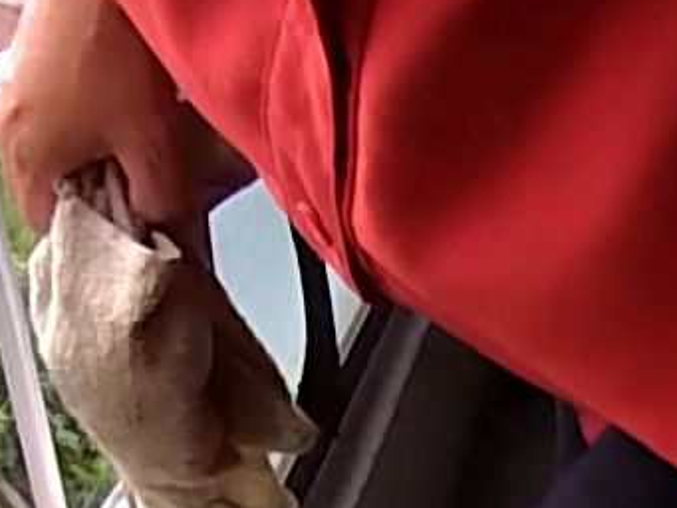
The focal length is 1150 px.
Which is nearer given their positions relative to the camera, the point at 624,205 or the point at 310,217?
the point at 624,205

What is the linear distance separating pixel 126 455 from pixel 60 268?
0.289 feet

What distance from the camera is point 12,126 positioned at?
0.46 metres

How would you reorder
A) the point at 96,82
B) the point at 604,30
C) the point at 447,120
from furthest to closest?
the point at 96,82, the point at 447,120, the point at 604,30

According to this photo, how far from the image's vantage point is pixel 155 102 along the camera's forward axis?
0.45 m

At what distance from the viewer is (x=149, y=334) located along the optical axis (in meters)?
0.45

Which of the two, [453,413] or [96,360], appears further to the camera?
[453,413]

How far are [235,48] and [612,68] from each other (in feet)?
0.33

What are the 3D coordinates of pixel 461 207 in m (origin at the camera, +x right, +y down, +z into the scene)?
(0.022, -0.008, 0.207)

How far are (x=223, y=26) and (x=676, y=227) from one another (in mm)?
112

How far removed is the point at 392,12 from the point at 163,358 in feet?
0.94

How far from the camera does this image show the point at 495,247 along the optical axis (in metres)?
0.21

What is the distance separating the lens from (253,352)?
57.3 cm

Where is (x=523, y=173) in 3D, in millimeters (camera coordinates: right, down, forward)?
(31, -14, 194)

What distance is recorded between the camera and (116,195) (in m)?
0.47

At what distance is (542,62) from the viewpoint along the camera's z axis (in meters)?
0.18

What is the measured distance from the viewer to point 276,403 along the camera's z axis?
22.59 inches

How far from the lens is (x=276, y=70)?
0.24 m

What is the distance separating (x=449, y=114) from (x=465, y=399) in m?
1.30

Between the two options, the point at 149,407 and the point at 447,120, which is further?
the point at 149,407

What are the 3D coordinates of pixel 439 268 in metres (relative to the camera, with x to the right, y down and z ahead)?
(0.020, 0.003, 0.223)

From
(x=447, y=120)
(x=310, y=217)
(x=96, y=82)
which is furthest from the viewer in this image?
(x=96, y=82)
